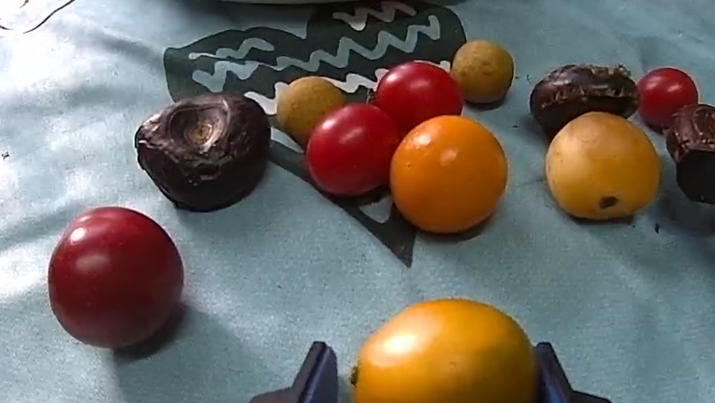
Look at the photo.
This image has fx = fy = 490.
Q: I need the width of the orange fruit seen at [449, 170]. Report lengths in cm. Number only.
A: 3.5
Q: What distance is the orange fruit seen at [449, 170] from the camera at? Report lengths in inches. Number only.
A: 5.4
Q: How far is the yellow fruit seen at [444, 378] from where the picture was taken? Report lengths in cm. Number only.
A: 9.4
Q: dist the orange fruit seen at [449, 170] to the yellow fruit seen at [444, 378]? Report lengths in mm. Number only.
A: 64
